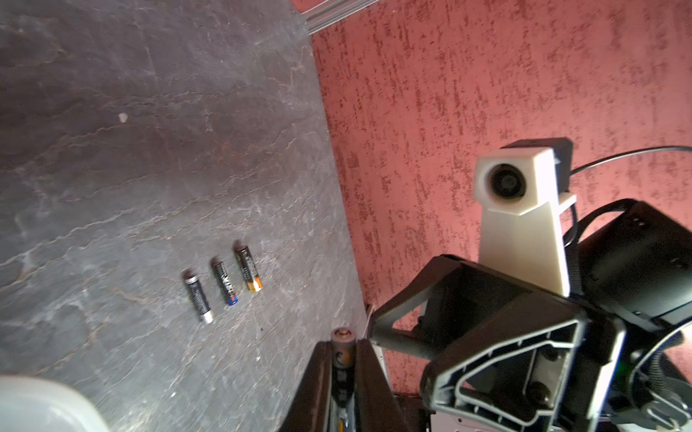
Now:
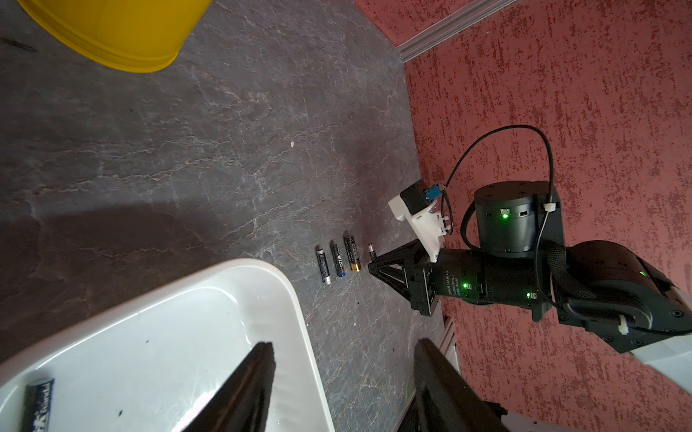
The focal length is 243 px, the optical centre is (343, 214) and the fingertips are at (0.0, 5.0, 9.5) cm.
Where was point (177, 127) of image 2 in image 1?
out of view
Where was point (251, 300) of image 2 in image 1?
out of view
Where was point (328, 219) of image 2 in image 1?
[206, 228]
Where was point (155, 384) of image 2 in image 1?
out of view
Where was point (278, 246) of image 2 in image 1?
[96, 289]
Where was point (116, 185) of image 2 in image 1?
out of view
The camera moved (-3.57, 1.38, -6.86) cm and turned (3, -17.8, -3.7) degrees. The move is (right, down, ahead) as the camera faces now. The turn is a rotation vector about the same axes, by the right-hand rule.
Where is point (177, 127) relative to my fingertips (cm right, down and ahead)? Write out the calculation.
Same point in image 1: out of view, so can't triangulate
Depth ≈ 19.8 cm
Right of the camera ≈ -13.6 cm
Down from the camera ≈ -6.6 cm
From the fingertips = (right, down, depth) - fingertips = (-13.6, -6.6, 19.8) - (0.0, 5.0, 9.5) = (-13.6, -11.6, 10.3) cm
Would closing now pinch that exact spot? no
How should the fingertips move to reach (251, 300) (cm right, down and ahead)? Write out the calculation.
Same point in image 1: out of view, so can't triangulate
Depth ≈ 20.7 cm
Right of the camera ≈ -7.9 cm
Down from the camera ≈ 6.8 cm
From the fingertips = (right, down, depth) - fingertips = (-7.9, 6.8, 20.7) - (0.0, 5.0, 9.5) = (-7.9, 1.8, 11.2) cm
Would closing now pinch that exact spot? no
